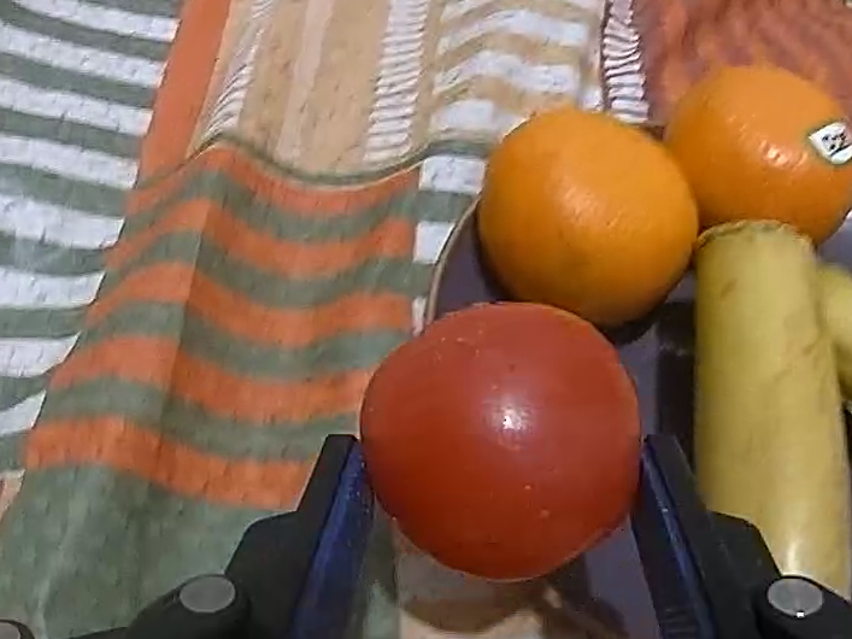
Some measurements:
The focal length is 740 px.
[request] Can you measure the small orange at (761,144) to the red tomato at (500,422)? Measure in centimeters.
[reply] 14.5 centimeters
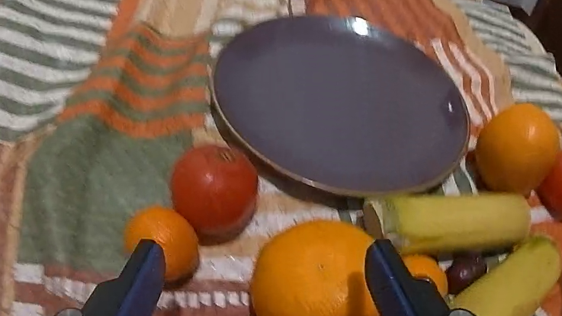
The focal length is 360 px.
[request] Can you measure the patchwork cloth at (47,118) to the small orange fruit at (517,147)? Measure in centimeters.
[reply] 31.6 centimeters
